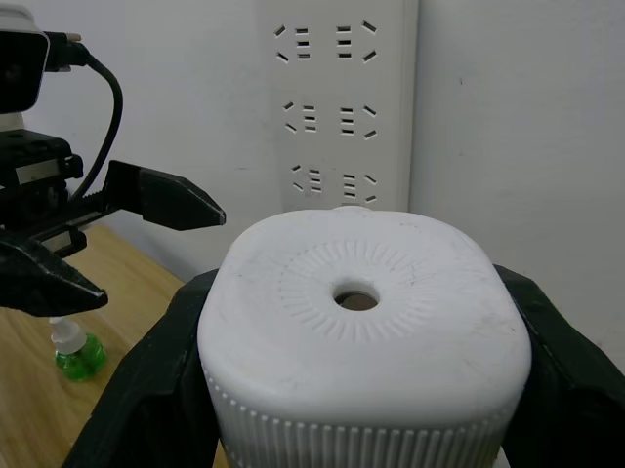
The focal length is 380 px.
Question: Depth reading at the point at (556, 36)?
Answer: The point at (556, 36) sits about 19.1 centimeters away.

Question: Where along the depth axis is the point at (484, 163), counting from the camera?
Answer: It's about 23.7 centimeters away.

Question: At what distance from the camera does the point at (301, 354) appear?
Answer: Looks like 6.0 centimeters.

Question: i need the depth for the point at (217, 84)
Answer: The depth is 34.6 centimeters.

